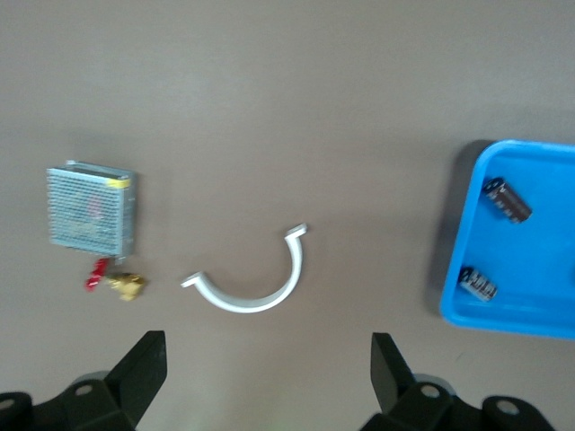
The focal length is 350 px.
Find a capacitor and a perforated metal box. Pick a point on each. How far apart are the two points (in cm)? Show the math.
Capacitor: pixel (498, 189), depth ≈ 43.9 cm
Perforated metal box: pixel (91, 197), depth ≈ 46.7 cm
Difference in the image plane ≈ 53.3 cm
Depth difference = 46.7 − 43.9 = 2.8 cm
Straight-line distance = √(difference in the image plane² + depth difference²) = √(53.3² + 2.8²) = 53.4 cm
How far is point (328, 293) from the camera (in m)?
0.528
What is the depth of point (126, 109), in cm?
46.7
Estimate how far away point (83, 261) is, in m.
0.540
